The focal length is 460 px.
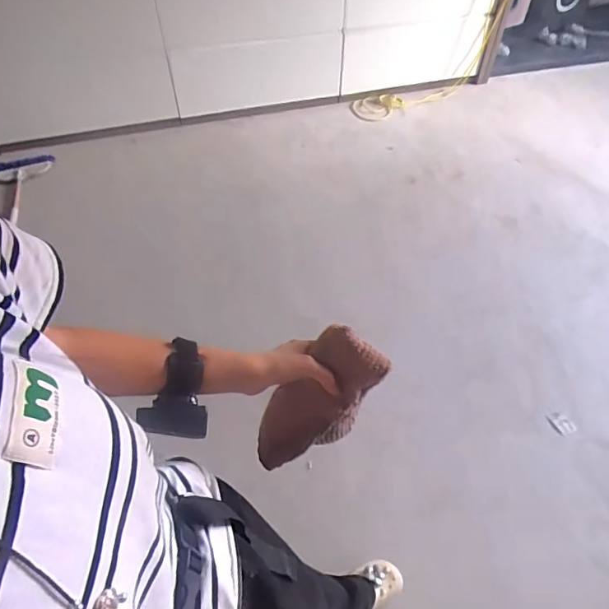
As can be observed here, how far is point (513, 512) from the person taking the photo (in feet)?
4.50

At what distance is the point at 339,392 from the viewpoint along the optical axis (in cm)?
53.5

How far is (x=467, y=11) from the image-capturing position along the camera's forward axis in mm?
2381

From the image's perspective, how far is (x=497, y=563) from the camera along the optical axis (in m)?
1.30

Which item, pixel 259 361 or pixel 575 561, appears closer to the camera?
pixel 259 361

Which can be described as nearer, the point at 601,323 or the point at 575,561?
the point at 575,561

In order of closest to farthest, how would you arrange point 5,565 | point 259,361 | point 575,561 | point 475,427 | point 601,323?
point 5,565, point 259,361, point 575,561, point 475,427, point 601,323

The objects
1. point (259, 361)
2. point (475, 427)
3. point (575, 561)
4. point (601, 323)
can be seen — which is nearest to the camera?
point (259, 361)

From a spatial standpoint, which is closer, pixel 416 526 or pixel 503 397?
pixel 416 526

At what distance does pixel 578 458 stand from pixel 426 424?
46.7 cm

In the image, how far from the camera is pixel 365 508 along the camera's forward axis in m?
1.39

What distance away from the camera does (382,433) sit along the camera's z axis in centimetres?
155.0

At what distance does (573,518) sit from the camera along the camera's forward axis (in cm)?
132.8

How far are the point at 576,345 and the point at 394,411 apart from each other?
74.7 centimetres

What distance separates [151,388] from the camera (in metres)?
0.47

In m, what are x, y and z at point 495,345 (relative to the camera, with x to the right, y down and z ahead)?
(0.722, 0.155, 1.737)

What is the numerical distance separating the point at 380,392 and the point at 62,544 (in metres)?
1.48

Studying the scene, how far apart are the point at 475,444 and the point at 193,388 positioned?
128.3cm

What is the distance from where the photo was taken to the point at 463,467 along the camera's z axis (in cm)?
147.5

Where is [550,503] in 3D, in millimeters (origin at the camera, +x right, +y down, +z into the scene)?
(734, 593, 1362)

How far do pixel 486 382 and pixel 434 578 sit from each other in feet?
2.18

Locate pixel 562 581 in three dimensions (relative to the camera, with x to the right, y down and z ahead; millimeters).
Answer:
(698, 750, 1237)

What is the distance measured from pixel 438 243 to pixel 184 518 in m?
1.87
